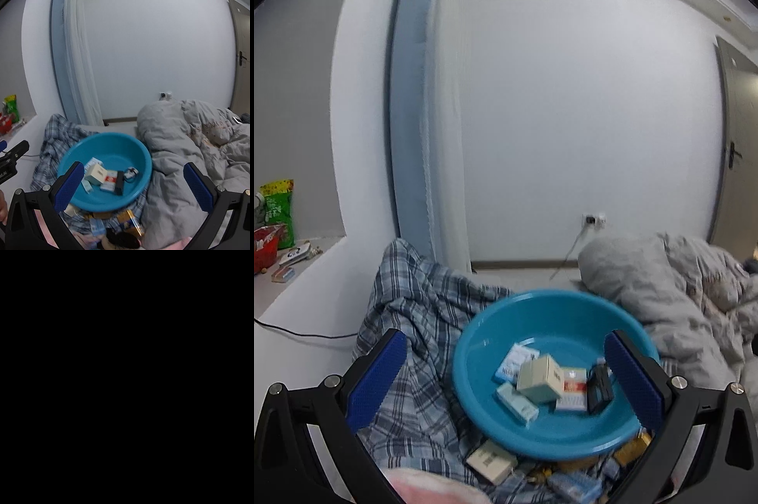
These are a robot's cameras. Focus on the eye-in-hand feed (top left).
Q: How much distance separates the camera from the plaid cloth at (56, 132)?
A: 569 millimetres.
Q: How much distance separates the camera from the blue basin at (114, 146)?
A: 526 millimetres.
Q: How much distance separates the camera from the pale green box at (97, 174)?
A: 385 millimetres.
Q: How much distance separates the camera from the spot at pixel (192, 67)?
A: 1182 millimetres.
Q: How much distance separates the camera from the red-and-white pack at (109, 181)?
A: 394 millimetres.
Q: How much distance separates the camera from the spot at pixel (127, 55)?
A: 1206 millimetres.
